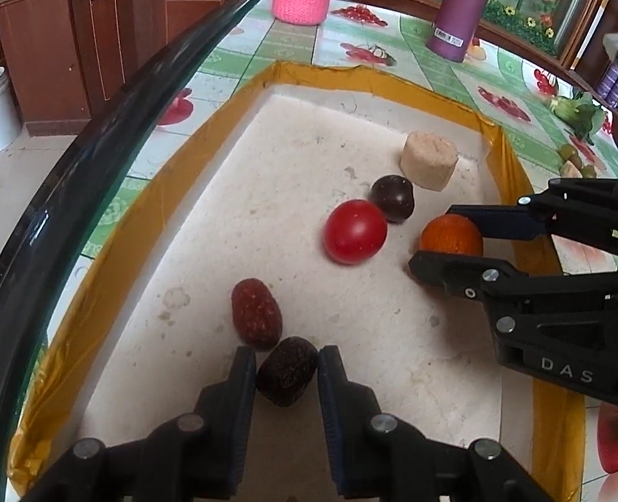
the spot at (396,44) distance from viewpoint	42 cm
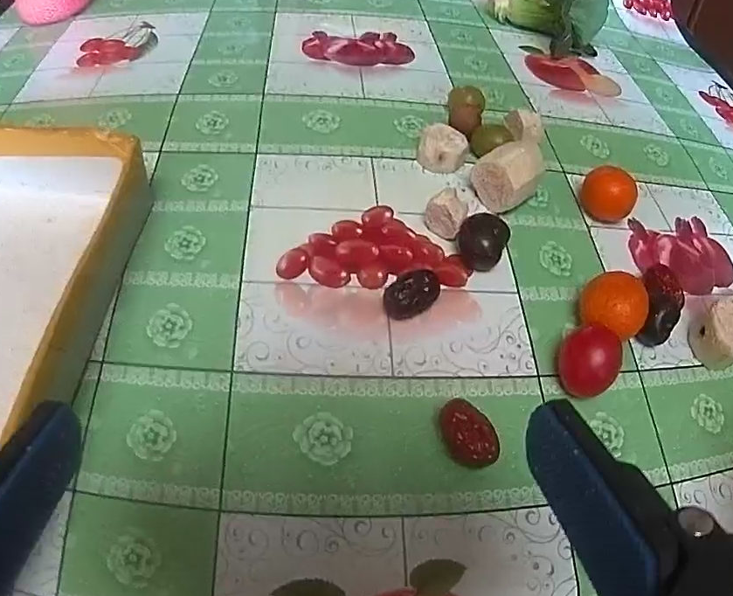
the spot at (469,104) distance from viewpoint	32 cm
